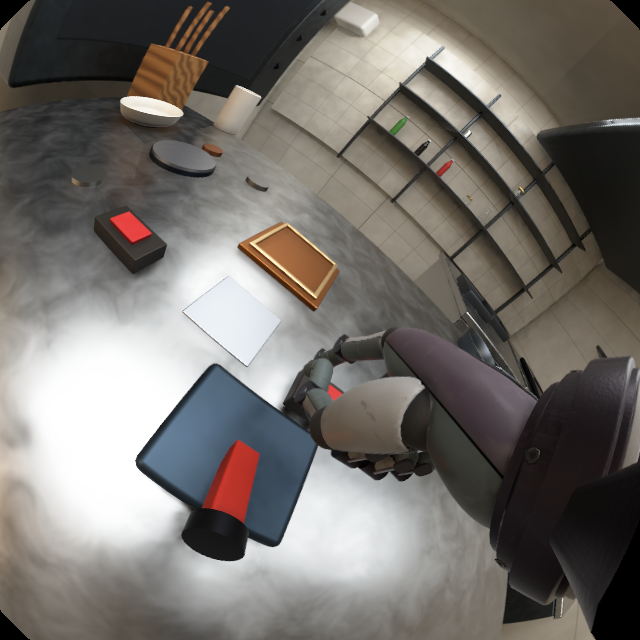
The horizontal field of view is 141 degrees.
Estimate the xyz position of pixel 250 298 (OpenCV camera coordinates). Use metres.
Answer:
(-0.086, -0.027, 0.313)

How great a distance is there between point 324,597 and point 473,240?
280.7 cm

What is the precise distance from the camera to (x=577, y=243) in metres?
1.72

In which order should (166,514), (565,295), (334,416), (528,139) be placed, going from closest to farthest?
(334,416)
(166,514)
(528,139)
(565,295)

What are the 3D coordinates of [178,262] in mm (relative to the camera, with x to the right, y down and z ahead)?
(-169, -69, 275)

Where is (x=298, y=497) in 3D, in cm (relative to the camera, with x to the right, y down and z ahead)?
(-1.8, 15.2, 18.7)

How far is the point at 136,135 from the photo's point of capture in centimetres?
36.7

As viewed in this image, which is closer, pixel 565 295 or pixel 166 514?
pixel 166 514

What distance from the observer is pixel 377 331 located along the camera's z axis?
1.526ft

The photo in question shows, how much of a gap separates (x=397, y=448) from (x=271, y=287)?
0.30 metres

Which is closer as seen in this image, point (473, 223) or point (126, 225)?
point (126, 225)

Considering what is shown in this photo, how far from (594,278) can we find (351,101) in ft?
11.34

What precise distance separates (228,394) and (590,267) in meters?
3.81

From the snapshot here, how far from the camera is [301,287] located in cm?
37.5

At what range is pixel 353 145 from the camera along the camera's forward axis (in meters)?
2.19

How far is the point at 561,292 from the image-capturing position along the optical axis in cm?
219.2

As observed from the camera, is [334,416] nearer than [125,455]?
Yes

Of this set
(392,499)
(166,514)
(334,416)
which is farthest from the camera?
(392,499)

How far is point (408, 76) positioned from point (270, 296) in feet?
9.18

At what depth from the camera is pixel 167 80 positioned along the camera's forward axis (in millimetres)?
423

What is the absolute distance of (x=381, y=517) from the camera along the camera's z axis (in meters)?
0.23

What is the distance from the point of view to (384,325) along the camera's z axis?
496mm

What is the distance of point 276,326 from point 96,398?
0.21 m
